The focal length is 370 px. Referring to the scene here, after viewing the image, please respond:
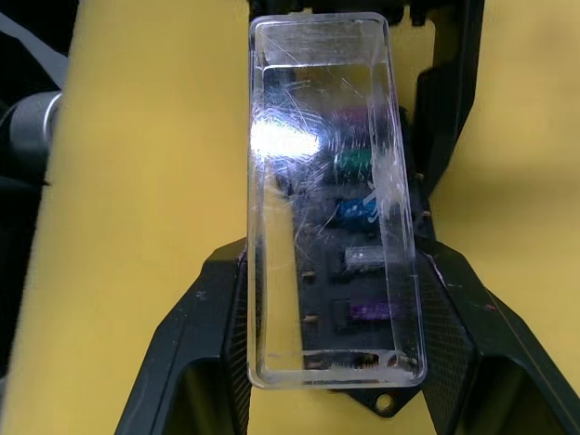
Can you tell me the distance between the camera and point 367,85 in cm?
9.8

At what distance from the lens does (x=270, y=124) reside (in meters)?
0.095

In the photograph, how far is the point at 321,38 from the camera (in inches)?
3.89

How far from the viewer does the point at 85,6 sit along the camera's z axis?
0.589 ft

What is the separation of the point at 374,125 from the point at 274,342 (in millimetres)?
60

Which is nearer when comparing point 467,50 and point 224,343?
point 224,343

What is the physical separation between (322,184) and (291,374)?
45 mm

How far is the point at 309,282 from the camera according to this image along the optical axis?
0.282 feet

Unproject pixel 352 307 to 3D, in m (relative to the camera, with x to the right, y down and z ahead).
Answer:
(0.015, 0.021, 0.084)

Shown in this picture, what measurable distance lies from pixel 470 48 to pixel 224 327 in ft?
0.368

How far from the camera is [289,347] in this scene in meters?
0.082

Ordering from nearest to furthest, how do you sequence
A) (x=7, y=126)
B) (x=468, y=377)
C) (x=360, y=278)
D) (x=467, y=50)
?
(x=468, y=377) → (x=360, y=278) → (x=467, y=50) → (x=7, y=126)

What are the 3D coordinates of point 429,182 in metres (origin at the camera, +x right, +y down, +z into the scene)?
(0.047, -0.012, 0.120)

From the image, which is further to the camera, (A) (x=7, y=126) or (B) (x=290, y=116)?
(A) (x=7, y=126)

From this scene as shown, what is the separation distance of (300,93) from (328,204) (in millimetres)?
33

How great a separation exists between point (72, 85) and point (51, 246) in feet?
0.258

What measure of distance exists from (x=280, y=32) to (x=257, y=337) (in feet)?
0.262

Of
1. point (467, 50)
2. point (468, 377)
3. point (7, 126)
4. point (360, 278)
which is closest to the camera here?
point (468, 377)

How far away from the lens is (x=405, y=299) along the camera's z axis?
82 millimetres

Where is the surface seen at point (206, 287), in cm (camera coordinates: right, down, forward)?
(-1.7, 1.4, 7.2)

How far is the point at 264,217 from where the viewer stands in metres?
0.089

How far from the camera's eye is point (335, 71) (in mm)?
100

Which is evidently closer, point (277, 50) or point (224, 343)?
point (224, 343)
